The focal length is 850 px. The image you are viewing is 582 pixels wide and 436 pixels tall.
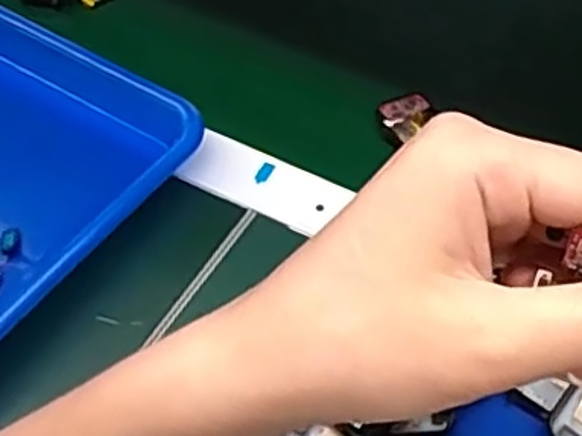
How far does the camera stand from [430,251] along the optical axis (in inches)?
7.39

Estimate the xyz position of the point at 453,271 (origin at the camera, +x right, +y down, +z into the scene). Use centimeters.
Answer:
(3.7, 1.2, 18.8)

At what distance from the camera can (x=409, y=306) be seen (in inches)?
7.36

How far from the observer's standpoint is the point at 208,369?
0.21m

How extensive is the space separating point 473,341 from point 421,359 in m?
0.01

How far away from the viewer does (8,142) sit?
0.64 metres

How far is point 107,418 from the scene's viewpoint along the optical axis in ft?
0.75

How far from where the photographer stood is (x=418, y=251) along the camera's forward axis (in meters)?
0.19

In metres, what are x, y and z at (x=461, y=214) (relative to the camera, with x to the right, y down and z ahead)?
(0.039, -0.001, 0.189)

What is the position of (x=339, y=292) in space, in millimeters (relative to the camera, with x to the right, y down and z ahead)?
(12, 17, 197)

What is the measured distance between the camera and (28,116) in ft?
2.11

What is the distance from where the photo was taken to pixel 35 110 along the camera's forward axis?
648 millimetres

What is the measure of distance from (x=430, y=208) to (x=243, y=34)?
23.60 inches

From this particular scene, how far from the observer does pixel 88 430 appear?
231 mm
